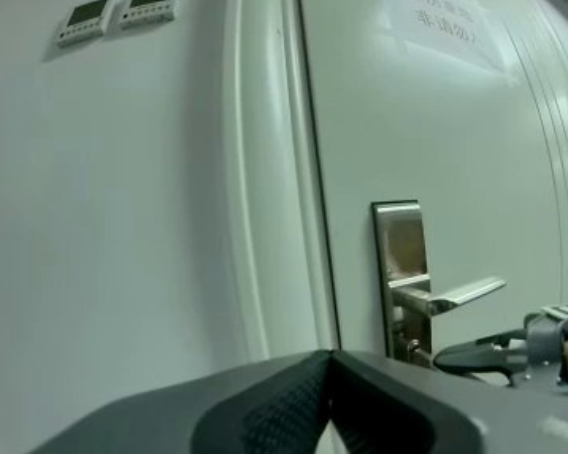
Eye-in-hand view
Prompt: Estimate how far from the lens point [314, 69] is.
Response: 11.0in

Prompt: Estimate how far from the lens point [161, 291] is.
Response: 9.8in

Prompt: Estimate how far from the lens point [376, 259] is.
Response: 10.6in

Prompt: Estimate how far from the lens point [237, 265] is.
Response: 9.4in

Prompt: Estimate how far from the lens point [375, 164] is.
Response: 10.9in

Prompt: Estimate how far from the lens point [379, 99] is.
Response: 11.2in

